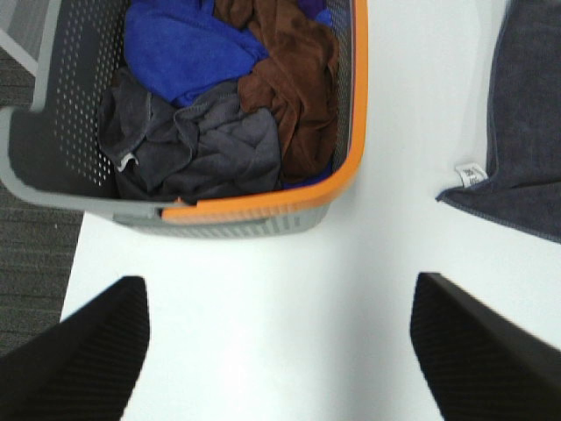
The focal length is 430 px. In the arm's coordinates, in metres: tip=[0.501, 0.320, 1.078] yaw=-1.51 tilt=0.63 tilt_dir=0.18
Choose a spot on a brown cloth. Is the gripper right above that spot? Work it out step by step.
Brown cloth: at (294, 88)
Spot straight below the gripper: (299, 305)
Gap right in the picture ≈ -0.003 m
Gap up in the picture ≈ 0.213 m
Picture right, in the arm's axes = (cos(yaw), sin(yaw)) = (cos(-1.51), sin(-1.51)) = (0.061, -0.998)
Picture up, in the arm's axes = (-sin(yaw), cos(yaw)) = (0.998, 0.061)
Move = gap right × picture right + gap up × picture up = -0.003 × (0.061, -0.998) + 0.213 × (0.998, 0.061) = (0.212, 0.016) m
New position = tip + move = (0.501, 0.320) + (0.212, 0.016) = (0.713, 0.336) m
Length of the move = √(0.212² + 0.016²) = 0.213 m
Lined up (within 0.02 m)? 0.213 ≥ 0.02, so no
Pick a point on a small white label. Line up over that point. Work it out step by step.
Small white label: at (471, 174)
Spot straight below the gripper: (299, 305)
Gap right in the picture ≈ 0.186 m
Gap up in the picture ≈ 0.141 m
Picture right, in the arm's axes = (cos(yaw), sin(yaw)) = (cos(-1.51), sin(-1.51)) = (0.061, -0.998)
Picture up, in the arm's axes = (-sin(yaw), cos(yaw)) = (0.998, 0.061)
Move = gap right × picture right + gap up × picture up = 0.186 × (0.061, -0.998) + 0.141 × (0.998, 0.061) = (0.152, -0.177) m
New position = tip + move = (0.501, 0.320) + (0.152, -0.177) = (0.653, 0.143) m
Length of the move = √(0.152² + (-0.177)²) = 0.233 m
Lined up to begin with (within 0.02 m)? 0.233 ≥ 0.02, so no
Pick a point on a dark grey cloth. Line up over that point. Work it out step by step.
Dark grey cloth: at (194, 145)
Spot straight below the gripper: (299, 305)
Gap right in the picture ≈ -0.105 m
Gap up in the picture ≈ 0.157 m
Picture right, in the arm's axes = (cos(yaw), sin(yaw)) = (cos(-1.51), sin(-1.51)) = (0.061, -0.998)
Picture up, in the arm's axes = (-sin(yaw), cos(yaw)) = (0.998, 0.061)
Move = gap right × picture right + gap up × picture up = -0.105 × (0.061, -0.998) + 0.157 × (0.998, 0.061) = (0.150, 0.114) m
New position = tip + move = (0.501, 0.320) + (0.150, 0.114) = (0.651, 0.434) m
Length of the move = √(0.150² + 0.114²) = 0.188 m
Lined up to begin with (within 0.02 m)? 0.188 ≥ 0.02, so no
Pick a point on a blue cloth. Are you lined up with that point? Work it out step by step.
Blue cloth: at (188, 48)
Spot straight below the gripper: (299, 305)
Gap right in the picture ≈ -0.119 m
Gap up in the picture ≈ 0.271 m
Picture right, in the arm's axes = (cos(yaw), sin(yaw)) = (cos(-1.51), sin(-1.51)) = (0.061, -0.998)
Picture up, in the arm's axes = (-sin(yaw), cos(yaw)) = (0.998, 0.061)
Move = gap right × picture right + gap up × picture up = -0.119 × (0.061, -0.998) + 0.271 × (0.998, 0.061) = (0.263, 0.135) m
New position = tip + move = (0.501, 0.320) + (0.263, 0.135) = (0.764, 0.455) m
Length of the move = √(0.263² + 0.135²) = 0.296 m
Lined up (within 0.02 m)? 0.296 ≥ 0.02, so no
